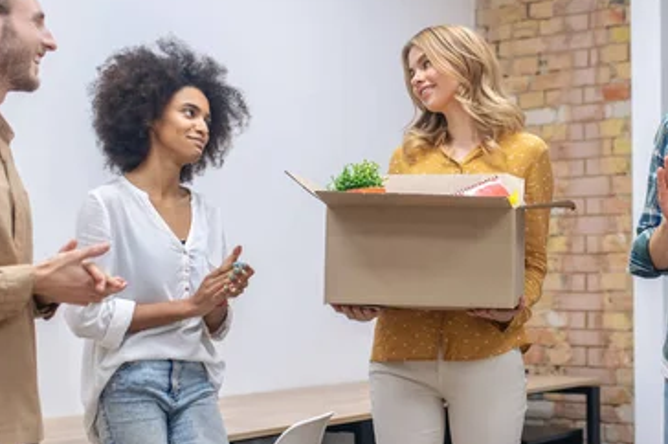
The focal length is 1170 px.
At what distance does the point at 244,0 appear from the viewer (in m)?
4.31

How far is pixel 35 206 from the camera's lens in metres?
3.56

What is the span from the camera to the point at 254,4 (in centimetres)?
434

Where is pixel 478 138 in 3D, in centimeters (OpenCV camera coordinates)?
(35, -20, 281)

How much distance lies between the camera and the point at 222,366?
9.97ft

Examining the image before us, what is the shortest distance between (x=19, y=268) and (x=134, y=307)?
695 mm

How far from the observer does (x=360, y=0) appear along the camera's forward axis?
4843mm

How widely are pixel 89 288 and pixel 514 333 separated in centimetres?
99

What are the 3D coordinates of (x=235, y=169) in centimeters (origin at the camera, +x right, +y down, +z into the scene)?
(-35, -19, 423)

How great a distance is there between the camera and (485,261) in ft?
8.13

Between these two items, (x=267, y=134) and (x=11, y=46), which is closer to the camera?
(x=11, y=46)

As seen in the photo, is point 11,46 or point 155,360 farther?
point 155,360

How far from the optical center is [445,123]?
2.90 meters

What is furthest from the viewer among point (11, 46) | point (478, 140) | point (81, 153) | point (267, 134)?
point (267, 134)

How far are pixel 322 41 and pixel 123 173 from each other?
1705 mm

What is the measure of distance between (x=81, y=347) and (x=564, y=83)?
2.51 m

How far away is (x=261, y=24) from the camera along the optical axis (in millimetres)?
4378

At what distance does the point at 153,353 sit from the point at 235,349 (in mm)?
1373

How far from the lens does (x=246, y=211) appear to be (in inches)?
169

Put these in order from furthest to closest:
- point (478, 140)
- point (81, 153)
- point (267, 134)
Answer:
point (267, 134), point (81, 153), point (478, 140)

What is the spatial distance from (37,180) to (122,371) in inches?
38.5

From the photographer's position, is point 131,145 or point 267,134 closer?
point 131,145

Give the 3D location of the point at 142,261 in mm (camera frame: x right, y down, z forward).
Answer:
(-475, 98, 2922)
